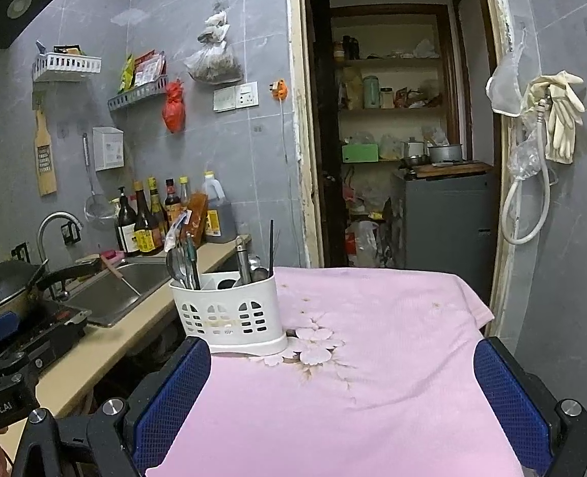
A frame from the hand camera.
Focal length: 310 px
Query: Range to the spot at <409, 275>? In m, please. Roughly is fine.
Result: ~0.69 metres
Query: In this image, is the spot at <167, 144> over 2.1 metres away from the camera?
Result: no
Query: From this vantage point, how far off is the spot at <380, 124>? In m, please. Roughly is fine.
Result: ~2.16 metres
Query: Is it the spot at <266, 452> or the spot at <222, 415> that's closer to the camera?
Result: the spot at <266, 452>
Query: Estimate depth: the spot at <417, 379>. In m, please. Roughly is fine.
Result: ~0.38 metres
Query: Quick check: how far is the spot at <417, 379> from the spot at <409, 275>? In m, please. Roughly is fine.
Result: ~0.34 metres
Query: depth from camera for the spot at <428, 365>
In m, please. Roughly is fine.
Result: ~0.41 metres
